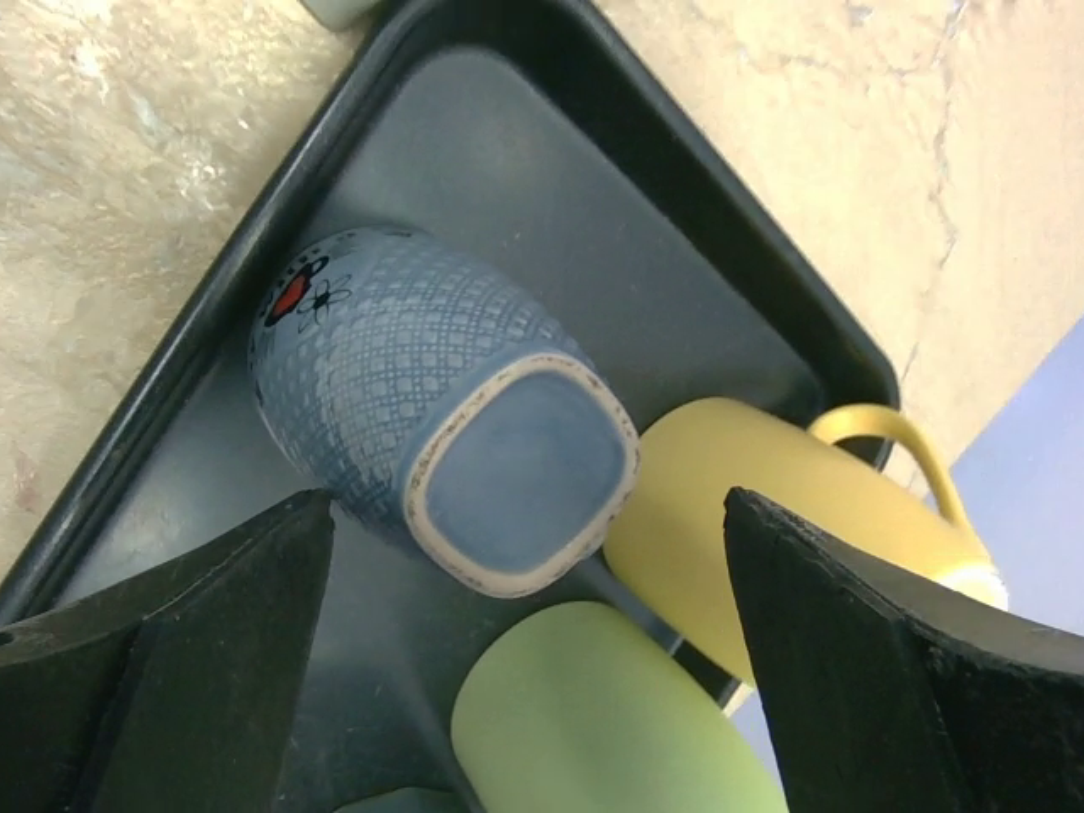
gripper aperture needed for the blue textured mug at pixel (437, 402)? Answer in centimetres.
5.4 centimetres
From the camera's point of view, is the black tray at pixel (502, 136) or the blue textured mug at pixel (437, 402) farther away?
The black tray
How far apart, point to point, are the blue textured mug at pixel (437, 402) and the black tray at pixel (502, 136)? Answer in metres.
0.101 metres
